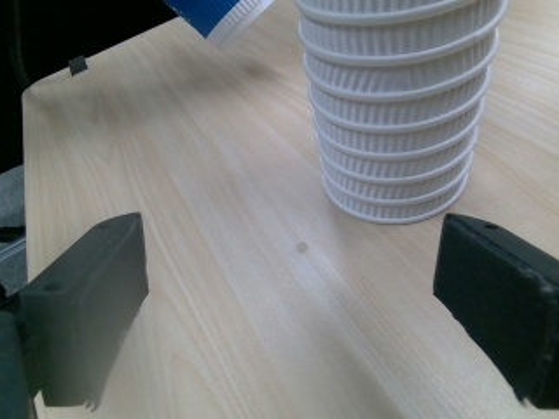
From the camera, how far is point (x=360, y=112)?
0.155 m
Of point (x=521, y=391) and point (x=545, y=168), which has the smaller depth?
point (x=521, y=391)
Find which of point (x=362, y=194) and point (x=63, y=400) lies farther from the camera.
point (x=362, y=194)
